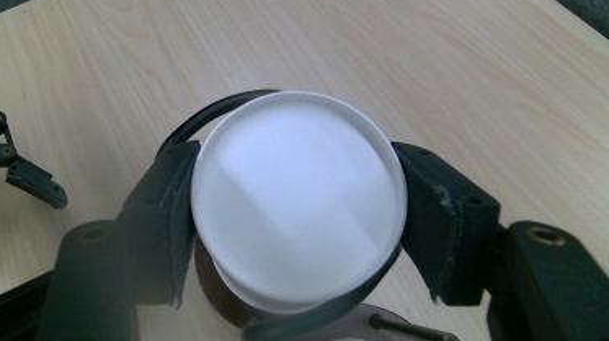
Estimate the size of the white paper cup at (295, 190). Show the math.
Real size: about 5.0 cm
Opposite edges: (250, 101), (346, 292)
Size in the image = sqrt((346 - 250)^2 + (292 - 101)^2) = 214 px
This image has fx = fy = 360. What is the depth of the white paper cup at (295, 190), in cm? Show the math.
Depth = focal length * real size / size in the image = 360 * 5.0 / 214 = 8.4 cm
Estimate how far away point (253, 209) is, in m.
0.08
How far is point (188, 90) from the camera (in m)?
0.31
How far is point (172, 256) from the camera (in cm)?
7.1
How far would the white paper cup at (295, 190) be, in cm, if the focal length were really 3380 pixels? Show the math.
Depth = focal length * real size / size in the image = 3380 * 5.0 / 214 = 79.0 cm
